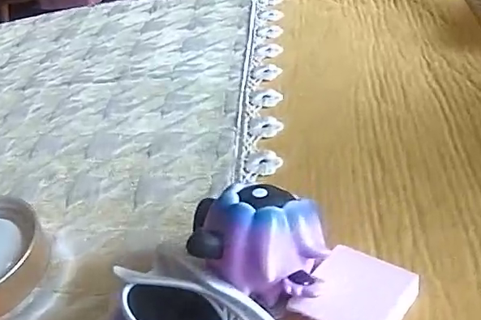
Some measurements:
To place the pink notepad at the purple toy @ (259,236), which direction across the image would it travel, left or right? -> Left
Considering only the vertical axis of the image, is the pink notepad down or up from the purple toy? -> Down
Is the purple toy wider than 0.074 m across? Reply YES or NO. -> NO
